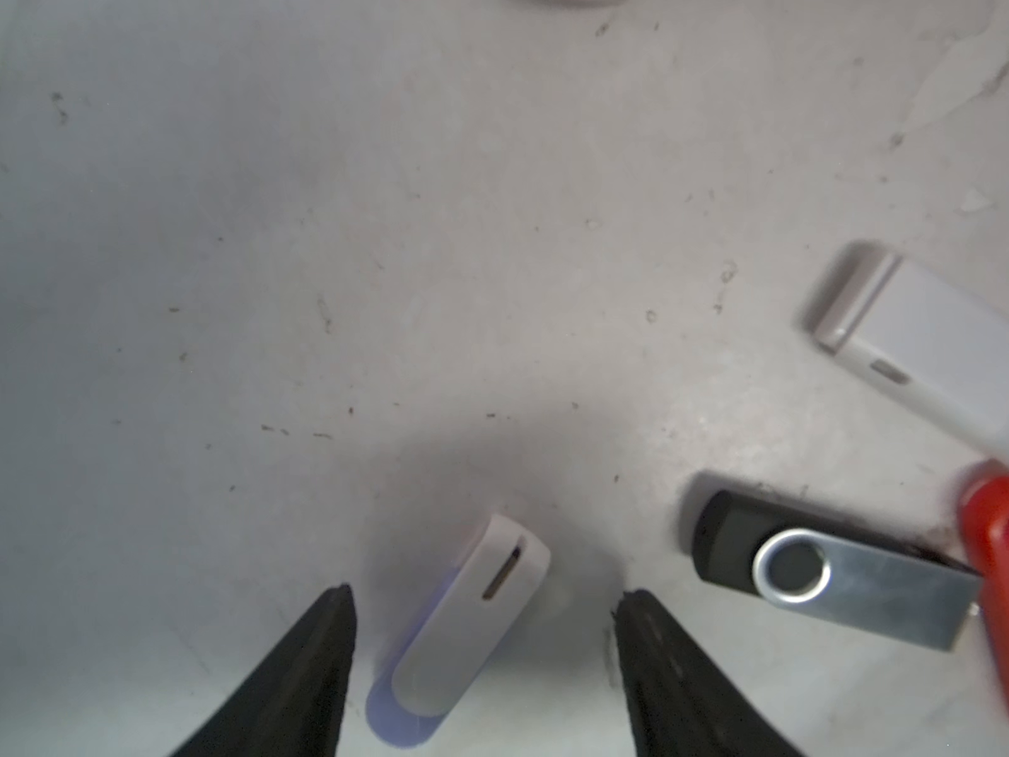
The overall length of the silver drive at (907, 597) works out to 45 millimetres.
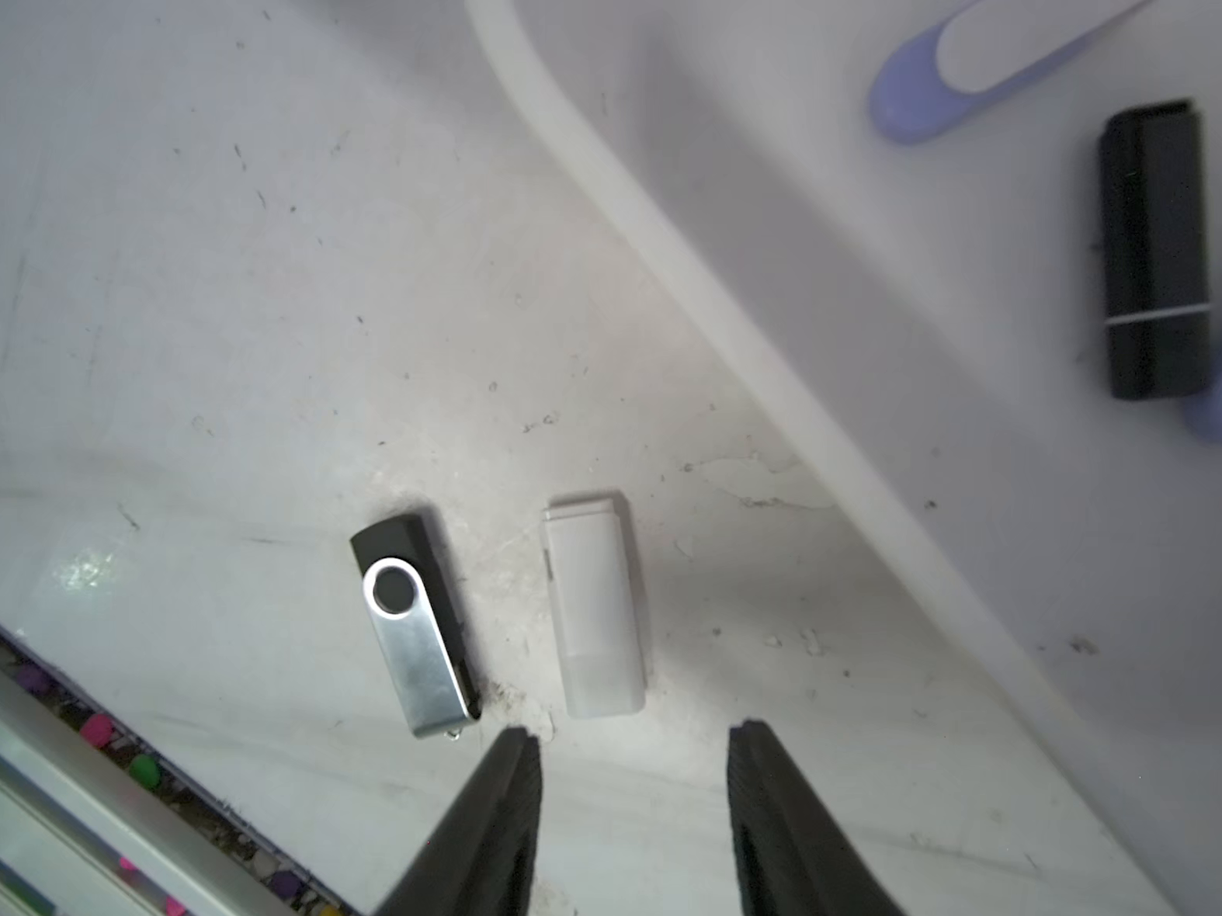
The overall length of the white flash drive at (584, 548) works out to 52 millimetres.
